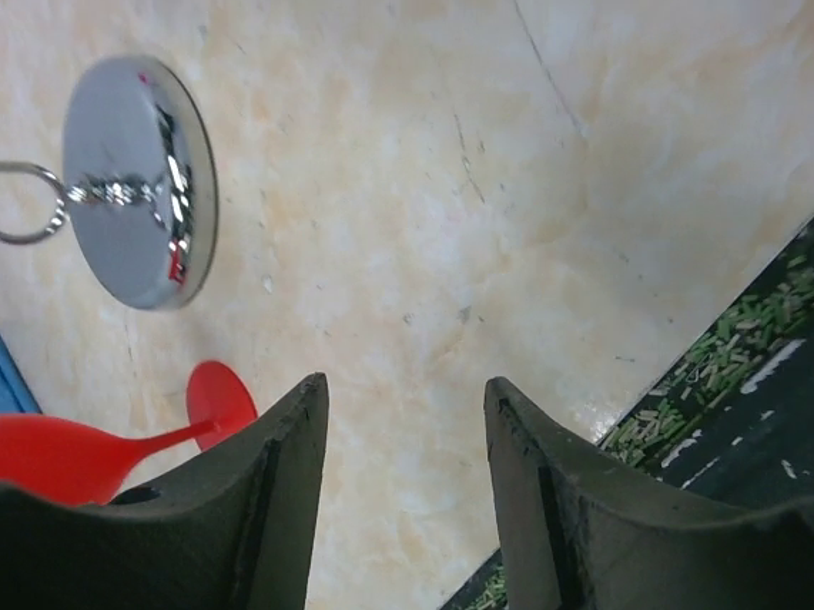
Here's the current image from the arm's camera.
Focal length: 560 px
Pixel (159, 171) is 0.8 inches above the work surface.
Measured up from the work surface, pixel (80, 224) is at 0.9 inches.
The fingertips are 2.6 inches off the work surface.
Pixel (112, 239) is 0.9 inches above the work surface.
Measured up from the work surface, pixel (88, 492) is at 3.7 inches.
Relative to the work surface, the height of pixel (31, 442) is 4.2 inches.
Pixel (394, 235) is 0.0 inches above the work surface.
